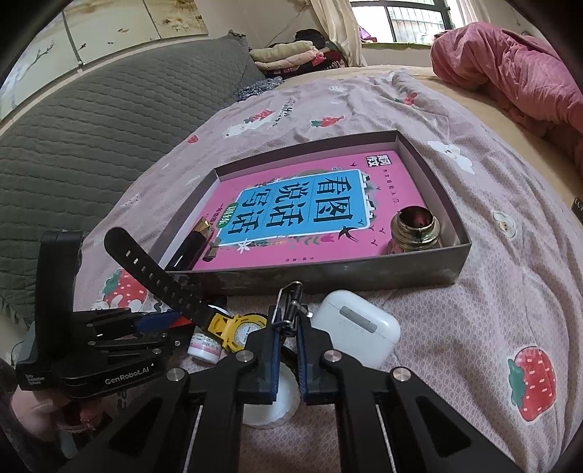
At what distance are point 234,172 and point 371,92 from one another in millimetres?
478

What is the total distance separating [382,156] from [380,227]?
0.146m

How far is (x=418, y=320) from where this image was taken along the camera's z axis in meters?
0.127

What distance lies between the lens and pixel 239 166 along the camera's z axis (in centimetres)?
34.1

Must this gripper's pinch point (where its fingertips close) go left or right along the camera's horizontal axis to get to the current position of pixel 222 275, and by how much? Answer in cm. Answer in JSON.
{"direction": "left", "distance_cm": 5.3}

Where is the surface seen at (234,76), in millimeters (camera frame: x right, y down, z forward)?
(-358, -1162, 1079)

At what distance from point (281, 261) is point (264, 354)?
0.115 meters

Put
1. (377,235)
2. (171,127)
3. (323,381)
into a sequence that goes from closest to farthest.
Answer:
(323,381) < (377,235) < (171,127)

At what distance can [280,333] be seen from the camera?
101mm

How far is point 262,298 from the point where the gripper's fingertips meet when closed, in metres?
0.059

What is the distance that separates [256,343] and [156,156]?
886 mm

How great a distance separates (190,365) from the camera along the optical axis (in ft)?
0.532

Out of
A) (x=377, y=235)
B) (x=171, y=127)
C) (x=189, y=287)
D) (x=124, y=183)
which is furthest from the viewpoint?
(x=171, y=127)

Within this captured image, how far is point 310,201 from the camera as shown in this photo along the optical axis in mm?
240

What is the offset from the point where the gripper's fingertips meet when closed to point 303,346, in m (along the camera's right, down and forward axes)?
(0.005, 0.002, -0.041)

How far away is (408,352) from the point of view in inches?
4.71

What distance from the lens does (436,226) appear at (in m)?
0.126

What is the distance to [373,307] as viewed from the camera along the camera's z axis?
134mm

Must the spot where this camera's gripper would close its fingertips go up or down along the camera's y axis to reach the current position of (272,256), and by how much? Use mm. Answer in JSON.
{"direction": "up", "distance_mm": 35}

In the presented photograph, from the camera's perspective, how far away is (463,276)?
0.129 meters

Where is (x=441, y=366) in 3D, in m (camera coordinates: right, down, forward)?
(0.096, 0.071, 0.103)

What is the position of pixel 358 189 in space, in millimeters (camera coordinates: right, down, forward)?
(75, -71, 230)

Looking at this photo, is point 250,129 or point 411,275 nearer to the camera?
point 411,275

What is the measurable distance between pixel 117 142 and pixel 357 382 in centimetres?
89.5

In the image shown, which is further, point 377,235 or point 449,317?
point 377,235

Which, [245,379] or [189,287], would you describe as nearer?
[245,379]

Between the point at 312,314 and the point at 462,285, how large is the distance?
4.52 inches
